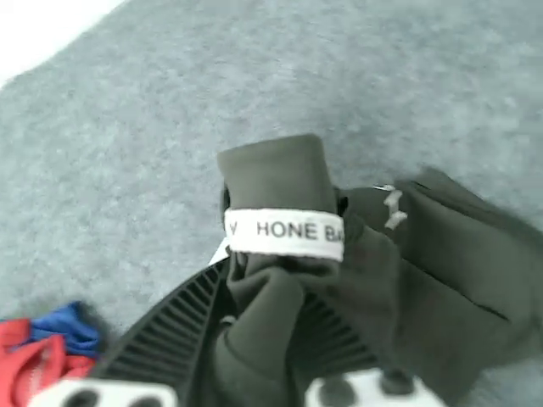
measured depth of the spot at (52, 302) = 24.2 centimetres
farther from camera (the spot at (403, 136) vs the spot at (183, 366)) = The spot at (403, 136)
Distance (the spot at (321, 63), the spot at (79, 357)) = 21.6 centimetres
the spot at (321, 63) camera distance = 23.1 centimetres
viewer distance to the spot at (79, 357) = 21.1 centimetres
